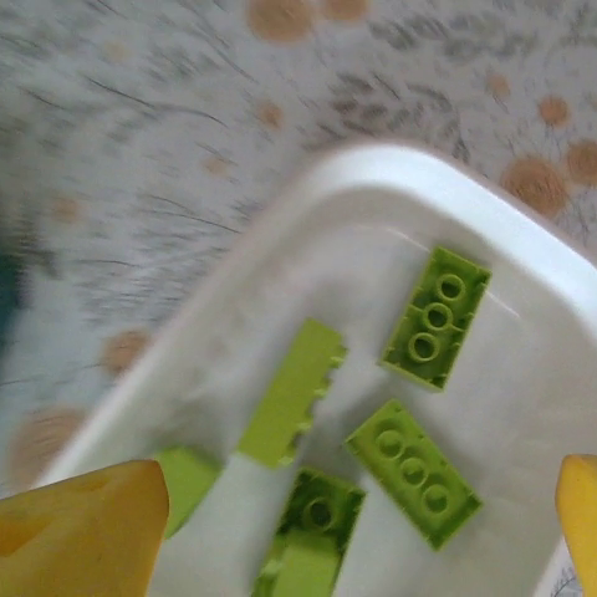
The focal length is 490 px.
The white rounded-rectangle plastic bin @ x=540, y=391 — how far ahead of the fingertips along the approach axis in centimeters? Round it. Use a full sentence. -> The forward distance from the fingertips along the tool axis to the white rounded-rectangle plastic bin is 13 centimetres.
For alignment with the white rounded-rectangle plastic bin, is a left correction of the hand required? Reply YES or NO. -> NO
